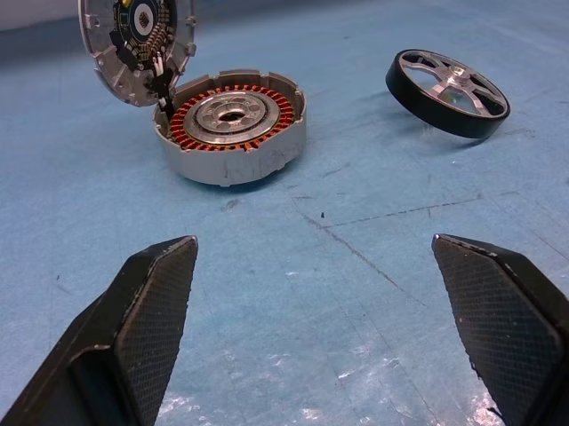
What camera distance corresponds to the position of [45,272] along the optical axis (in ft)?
0.583

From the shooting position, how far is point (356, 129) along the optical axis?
9.74 inches

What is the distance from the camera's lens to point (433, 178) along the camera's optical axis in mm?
210

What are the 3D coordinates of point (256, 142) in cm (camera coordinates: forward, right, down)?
(19.7, -1.6, -4.2)

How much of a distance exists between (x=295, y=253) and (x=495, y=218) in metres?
0.109

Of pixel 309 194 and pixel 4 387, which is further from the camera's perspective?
pixel 309 194

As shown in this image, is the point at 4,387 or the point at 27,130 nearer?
the point at 4,387

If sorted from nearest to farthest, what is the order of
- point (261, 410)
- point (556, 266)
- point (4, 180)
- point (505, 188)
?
point (261, 410) < point (556, 266) < point (505, 188) < point (4, 180)

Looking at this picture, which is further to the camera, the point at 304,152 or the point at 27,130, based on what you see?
the point at 27,130

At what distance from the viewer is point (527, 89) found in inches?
10.59

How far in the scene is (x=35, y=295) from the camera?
0.554ft

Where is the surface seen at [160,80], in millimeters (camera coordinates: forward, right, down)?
(209, -75, -83)

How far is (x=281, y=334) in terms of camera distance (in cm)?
15.0

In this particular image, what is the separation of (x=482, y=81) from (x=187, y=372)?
26.3 centimetres

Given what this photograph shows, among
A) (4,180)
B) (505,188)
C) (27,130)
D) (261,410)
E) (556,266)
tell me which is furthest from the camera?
(27,130)

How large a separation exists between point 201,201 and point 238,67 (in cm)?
17.3

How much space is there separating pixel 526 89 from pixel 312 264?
235 millimetres

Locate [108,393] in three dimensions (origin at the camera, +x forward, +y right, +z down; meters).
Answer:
(0.062, -0.032, 0.032)

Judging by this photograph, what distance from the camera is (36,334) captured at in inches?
6.09

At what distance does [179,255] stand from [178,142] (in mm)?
127

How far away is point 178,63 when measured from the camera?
215mm

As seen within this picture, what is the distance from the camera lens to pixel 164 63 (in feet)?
0.683

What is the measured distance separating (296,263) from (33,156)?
209 millimetres
